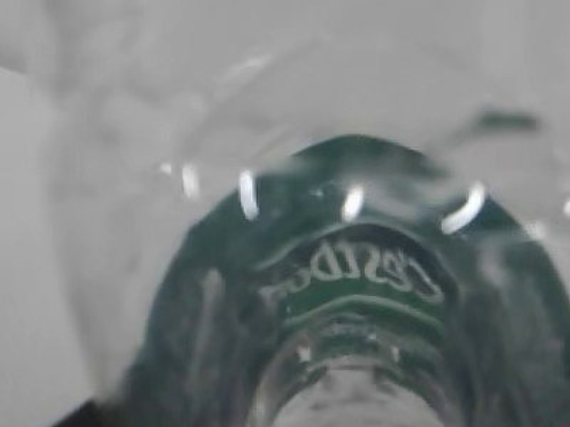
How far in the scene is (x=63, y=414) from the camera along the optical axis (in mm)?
314

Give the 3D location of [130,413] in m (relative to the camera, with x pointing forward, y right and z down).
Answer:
(0.082, -0.017, 0.022)

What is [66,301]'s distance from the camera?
37.2cm

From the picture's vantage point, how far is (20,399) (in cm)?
32.0

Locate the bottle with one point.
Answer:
(368, 264)

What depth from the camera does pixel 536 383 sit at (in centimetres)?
8.4

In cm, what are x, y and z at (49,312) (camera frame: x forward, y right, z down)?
(36.4, -11.4, 4.8)

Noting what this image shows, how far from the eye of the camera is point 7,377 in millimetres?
329

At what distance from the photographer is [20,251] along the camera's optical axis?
40.3cm

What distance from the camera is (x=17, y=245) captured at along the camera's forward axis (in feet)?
1.33

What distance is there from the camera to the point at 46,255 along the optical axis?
40.1cm
